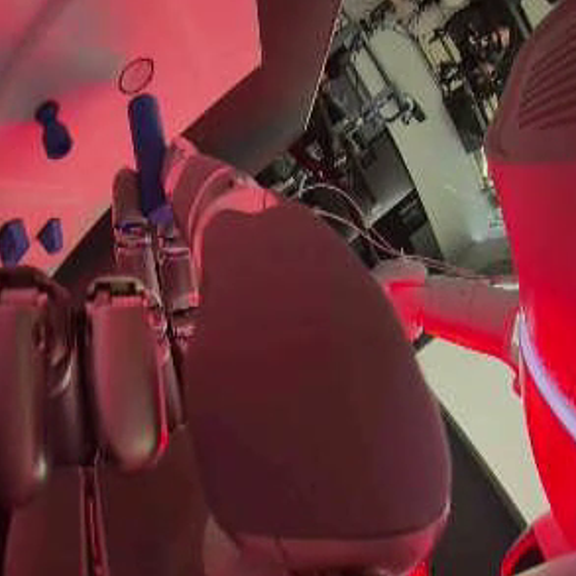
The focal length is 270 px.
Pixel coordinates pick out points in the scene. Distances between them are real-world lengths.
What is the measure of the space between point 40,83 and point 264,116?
303 mm

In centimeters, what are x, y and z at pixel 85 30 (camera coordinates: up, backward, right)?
(8.5, -6.4, -7.7)

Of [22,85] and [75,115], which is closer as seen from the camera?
[22,85]

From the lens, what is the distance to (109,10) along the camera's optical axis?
2.62 inches

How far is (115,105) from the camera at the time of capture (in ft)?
0.372

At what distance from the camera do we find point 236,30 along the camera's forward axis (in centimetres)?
14.4

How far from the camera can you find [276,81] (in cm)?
26.3

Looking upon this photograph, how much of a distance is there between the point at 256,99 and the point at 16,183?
0.247 m

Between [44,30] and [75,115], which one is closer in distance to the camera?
[44,30]

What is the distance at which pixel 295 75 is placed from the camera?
0.943 ft

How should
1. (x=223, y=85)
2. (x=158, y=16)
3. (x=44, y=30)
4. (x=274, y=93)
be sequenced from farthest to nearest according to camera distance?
(x=274, y=93), (x=223, y=85), (x=158, y=16), (x=44, y=30)

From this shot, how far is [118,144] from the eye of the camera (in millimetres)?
148

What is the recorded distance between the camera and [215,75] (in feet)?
0.567

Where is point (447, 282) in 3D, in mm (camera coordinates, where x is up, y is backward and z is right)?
(5, -436, 284)

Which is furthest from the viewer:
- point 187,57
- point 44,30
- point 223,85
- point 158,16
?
point 223,85

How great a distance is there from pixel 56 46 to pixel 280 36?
0.185m

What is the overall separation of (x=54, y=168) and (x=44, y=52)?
0.240 ft

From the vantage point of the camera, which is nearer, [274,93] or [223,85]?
[223,85]

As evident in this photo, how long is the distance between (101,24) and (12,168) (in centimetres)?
7.8

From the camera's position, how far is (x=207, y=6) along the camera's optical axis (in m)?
0.109

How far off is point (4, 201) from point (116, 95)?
8.7 centimetres

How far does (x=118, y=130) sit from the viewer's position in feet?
0.445

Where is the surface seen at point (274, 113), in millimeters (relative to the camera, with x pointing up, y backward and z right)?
(202, -351, -13)
